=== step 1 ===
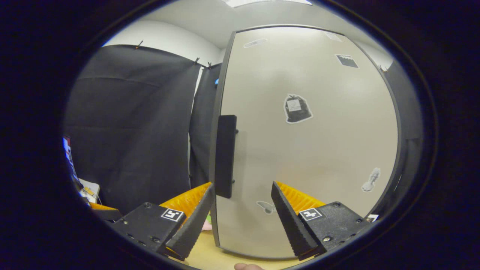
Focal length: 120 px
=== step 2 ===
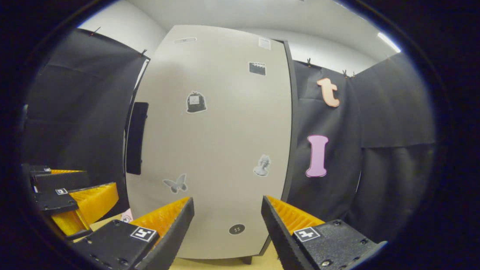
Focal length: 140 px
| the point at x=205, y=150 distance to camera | 0.224 m |
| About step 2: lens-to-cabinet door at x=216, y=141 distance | 0.230 m |
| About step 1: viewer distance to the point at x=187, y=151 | 1.026 m |
